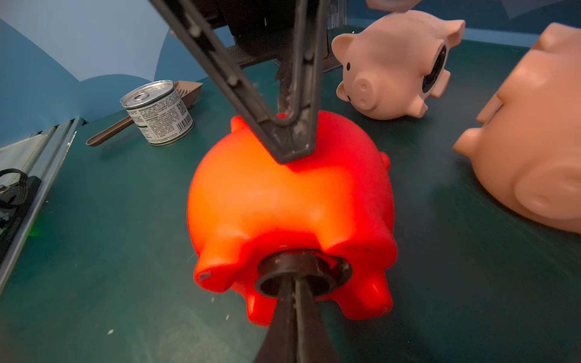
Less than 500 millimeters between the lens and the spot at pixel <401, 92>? yep
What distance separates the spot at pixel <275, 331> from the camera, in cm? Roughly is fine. 7 centimeters
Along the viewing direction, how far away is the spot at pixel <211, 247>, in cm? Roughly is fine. 8 centimeters
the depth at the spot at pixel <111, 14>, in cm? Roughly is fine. 41 centimeters
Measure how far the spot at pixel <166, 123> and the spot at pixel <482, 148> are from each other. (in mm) 358 millimeters
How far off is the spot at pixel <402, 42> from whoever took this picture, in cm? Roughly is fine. 20 centimeters
